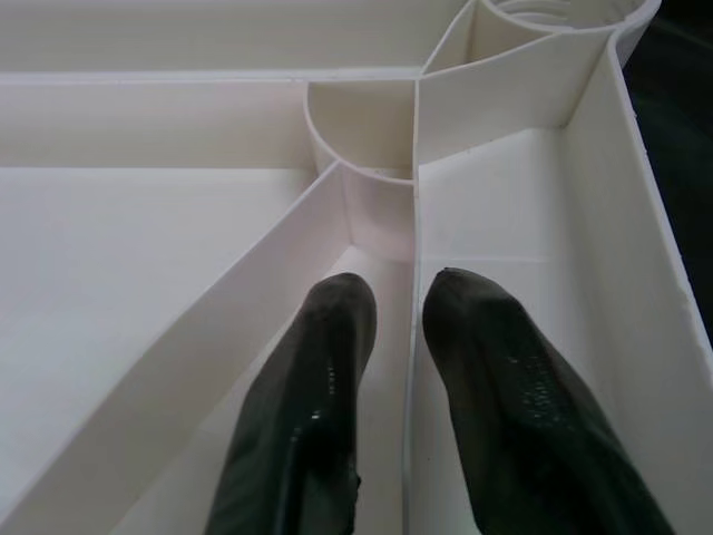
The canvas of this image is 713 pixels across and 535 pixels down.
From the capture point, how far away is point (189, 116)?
0.163 m

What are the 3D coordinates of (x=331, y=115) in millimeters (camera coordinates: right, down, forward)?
(-9, -49, 147)

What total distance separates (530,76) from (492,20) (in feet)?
0.070

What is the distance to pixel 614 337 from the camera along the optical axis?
0.110 meters

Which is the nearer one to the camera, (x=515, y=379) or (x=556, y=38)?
(x=515, y=379)

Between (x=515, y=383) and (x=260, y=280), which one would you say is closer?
(x=515, y=383)

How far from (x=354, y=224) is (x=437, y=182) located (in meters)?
0.033

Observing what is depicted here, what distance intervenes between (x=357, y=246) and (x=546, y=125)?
0.081 metres

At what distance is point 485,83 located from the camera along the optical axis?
0.140 m

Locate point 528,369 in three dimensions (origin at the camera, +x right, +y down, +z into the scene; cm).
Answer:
(2.3, 1.4, 6.2)

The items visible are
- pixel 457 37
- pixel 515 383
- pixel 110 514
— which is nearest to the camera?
pixel 515 383

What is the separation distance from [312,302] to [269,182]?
9.7 cm

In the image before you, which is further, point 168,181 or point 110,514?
point 168,181

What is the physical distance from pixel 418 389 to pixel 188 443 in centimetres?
6.1

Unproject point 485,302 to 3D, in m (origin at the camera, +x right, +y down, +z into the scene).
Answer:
(0.020, 0.006, 0.074)

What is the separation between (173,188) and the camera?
0.568ft

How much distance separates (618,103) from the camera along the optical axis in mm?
124

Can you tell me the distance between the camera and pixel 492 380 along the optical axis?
6.3 cm

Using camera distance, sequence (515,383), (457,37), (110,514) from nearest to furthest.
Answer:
1. (515,383)
2. (110,514)
3. (457,37)

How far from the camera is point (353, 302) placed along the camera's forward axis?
0.271 feet

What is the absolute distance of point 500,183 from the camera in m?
0.150

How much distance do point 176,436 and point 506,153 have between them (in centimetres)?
13.3

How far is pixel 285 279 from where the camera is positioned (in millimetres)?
129
